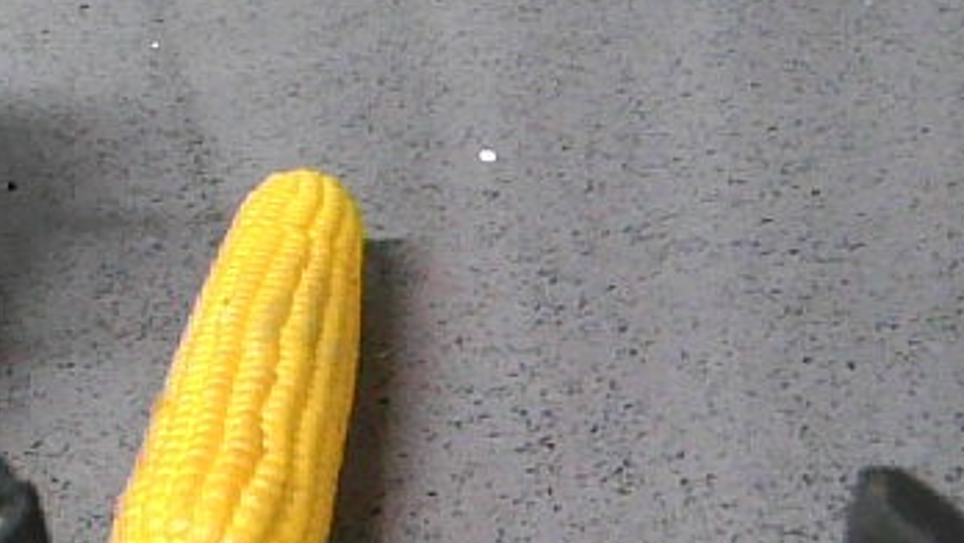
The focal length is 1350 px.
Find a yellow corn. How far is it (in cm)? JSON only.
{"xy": [222, 519], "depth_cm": 29.7}
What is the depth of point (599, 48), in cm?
52.6
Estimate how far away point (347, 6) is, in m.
0.588
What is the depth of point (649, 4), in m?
0.548
